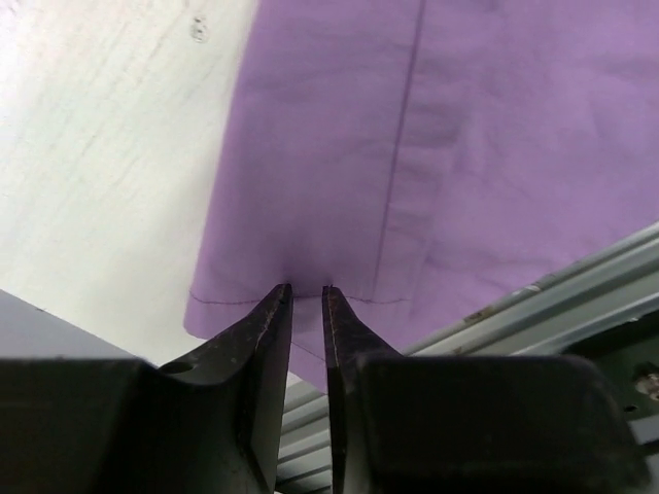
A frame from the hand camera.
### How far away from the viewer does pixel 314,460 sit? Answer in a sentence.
In this image, the depth of pixel 314,460 is roughly 29.3 cm.

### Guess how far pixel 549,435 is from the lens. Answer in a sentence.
The depth at pixel 549,435 is 3.1 cm.

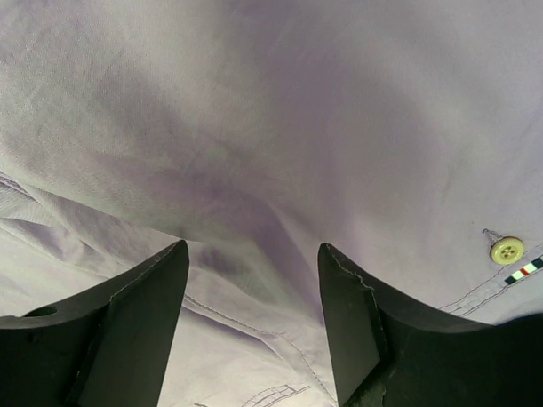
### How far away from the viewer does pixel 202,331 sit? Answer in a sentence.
In this image, the depth of pixel 202,331 is roughly 22.1 cm.

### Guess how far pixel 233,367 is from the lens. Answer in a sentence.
The depth at pixel 233,367 is 24.5 cm.

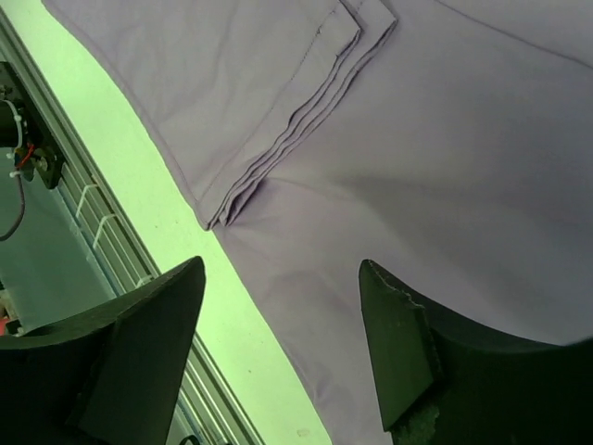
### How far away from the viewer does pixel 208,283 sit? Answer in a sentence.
In this image, the depth of pixel 208,283 is roughly 33.6 cm.

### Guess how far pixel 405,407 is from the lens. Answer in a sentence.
The depth at pixel 405,407 is 9.0 cm.

